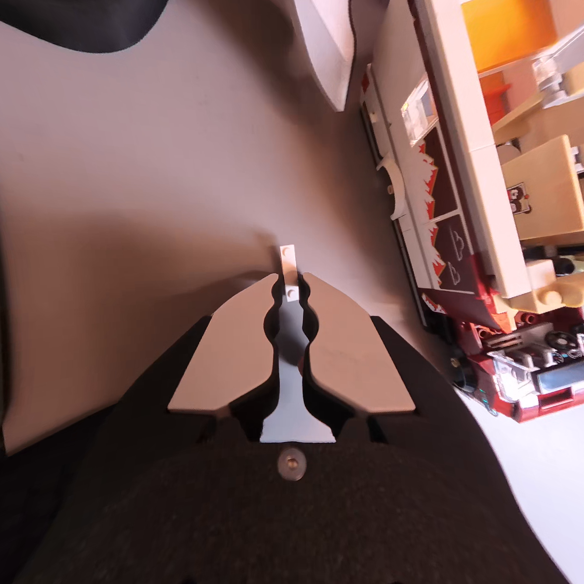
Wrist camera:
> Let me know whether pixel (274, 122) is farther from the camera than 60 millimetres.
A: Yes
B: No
A
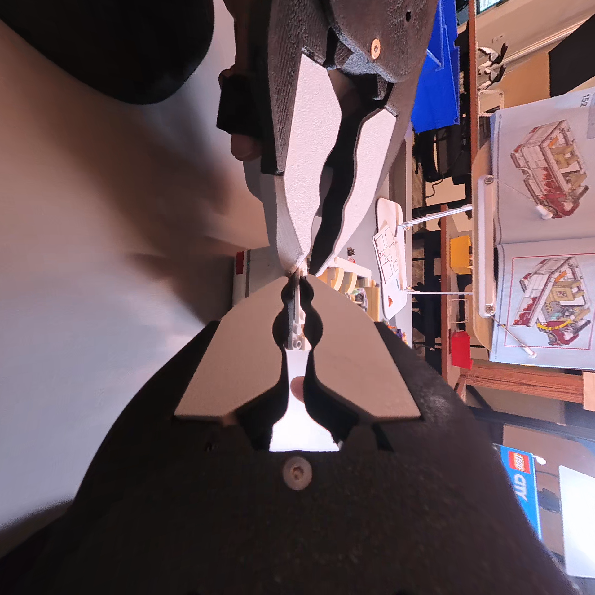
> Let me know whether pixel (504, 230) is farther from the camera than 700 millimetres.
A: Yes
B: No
B
